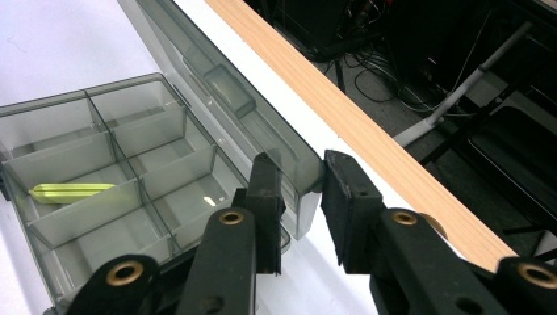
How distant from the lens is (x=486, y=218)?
132.0cm

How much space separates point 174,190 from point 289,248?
11.0 centimetres

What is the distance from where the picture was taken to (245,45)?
40.8cm

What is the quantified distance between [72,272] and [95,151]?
0.086 m

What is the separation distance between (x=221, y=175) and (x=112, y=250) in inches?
3.92

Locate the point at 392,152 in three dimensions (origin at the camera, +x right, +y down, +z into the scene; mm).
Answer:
(157, -6, 391)

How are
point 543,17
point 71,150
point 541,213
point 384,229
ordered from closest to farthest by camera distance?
point 384,229 → point 71,150 → point 543,17 → point 541,213

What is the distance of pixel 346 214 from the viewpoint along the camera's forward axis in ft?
0.252

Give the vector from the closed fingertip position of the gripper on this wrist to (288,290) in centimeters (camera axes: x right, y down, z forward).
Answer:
(-0.1, 9.8, 11.0)

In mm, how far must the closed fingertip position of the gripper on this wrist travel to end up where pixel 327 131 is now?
242

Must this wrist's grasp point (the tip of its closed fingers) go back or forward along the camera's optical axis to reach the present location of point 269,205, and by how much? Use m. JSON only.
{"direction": "back", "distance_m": 0.038}

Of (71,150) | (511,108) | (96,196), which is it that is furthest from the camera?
(511,108)

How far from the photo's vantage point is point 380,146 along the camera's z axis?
392 mm

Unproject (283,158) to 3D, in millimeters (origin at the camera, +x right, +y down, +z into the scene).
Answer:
(2, 0, 97)

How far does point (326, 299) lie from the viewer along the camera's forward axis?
22.6 centimetres

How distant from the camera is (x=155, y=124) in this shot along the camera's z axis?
0.792 ft

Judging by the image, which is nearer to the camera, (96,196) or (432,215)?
(96,196)

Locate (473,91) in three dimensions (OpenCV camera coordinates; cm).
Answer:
(94.1, -31.7, 136.4)

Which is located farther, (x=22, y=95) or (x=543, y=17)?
(x=543, y=17)

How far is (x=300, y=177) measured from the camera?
0.095 metres

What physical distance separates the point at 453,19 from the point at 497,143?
30.68 inches

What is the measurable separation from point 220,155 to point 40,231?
0.409ft

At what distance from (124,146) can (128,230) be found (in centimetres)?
6.9

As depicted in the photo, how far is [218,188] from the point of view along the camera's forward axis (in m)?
0.257

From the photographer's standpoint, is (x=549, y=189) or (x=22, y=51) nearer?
(x=22, y=51)

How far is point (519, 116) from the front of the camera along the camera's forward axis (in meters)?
1.001

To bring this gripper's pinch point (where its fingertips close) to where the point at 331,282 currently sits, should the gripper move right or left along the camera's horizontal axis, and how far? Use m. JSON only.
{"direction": "right", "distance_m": 0.036}
